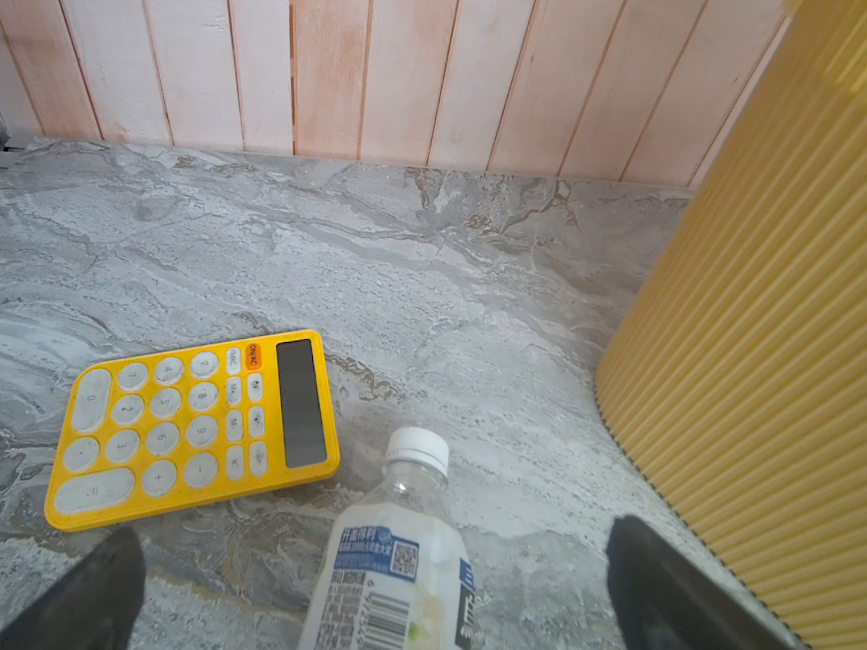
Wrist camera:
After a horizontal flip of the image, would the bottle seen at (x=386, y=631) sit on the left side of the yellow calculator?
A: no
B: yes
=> B: yes
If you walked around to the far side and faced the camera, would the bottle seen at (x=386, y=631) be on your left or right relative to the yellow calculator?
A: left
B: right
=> A: left
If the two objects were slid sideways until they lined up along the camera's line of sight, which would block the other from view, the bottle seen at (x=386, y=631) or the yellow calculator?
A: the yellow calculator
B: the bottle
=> B: the bottle
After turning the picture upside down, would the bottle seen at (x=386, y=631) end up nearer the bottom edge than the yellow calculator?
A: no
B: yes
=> A: no
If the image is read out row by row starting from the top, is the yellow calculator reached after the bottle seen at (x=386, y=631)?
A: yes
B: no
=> B: no
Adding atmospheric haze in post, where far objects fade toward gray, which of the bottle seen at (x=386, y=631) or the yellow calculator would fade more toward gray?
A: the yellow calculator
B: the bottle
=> A: the yellow calculator
